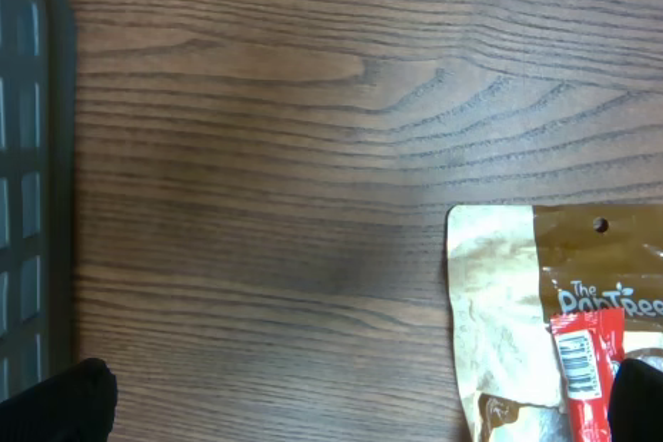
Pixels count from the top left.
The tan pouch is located 21.0 centimetres from the end effector's fingertips.
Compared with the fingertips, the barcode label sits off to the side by 10.6 centimetres right.
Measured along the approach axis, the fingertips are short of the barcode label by 10.2 centimetres.
